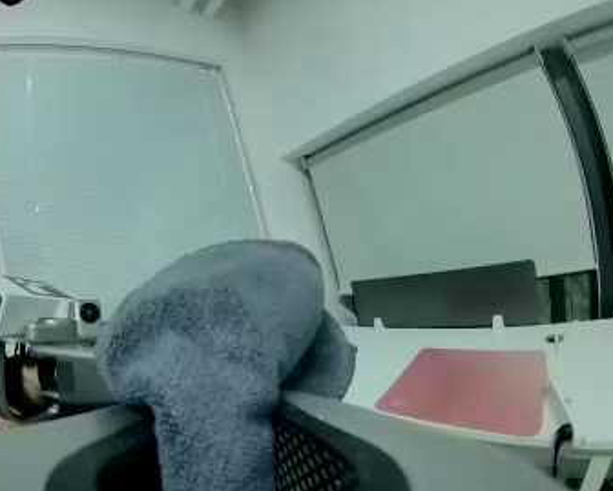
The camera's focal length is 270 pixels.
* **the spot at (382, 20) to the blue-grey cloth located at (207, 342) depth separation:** 90.0 cm.
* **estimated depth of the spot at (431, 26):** 89.1 cm.
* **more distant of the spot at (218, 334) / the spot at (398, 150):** The spot at (398, 150).
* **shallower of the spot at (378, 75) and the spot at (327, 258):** The spot at (378, 75).
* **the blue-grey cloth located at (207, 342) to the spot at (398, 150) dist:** 123.2 cm.
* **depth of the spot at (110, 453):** 4.9 cm.
